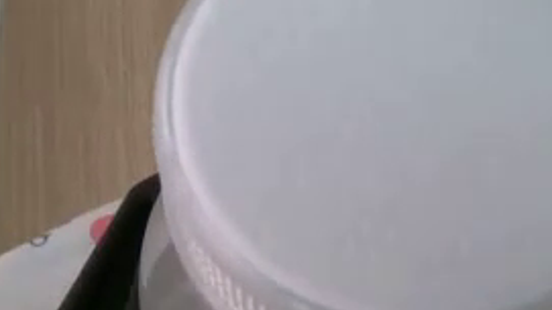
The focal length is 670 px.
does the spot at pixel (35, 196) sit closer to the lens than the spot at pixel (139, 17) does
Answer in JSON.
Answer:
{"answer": true}
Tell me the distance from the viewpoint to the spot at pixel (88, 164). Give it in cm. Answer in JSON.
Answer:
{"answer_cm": 35.3}
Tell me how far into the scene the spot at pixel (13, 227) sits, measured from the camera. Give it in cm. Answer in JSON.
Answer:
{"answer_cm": 33.7}
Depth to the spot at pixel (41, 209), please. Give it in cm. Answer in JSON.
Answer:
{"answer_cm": 34.2}
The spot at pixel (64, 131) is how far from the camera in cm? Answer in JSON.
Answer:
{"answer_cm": 36.5}
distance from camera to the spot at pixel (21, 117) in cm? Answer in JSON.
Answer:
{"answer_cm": 37.2}
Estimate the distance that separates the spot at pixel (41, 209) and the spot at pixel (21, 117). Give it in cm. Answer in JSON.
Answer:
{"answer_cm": 6.0}
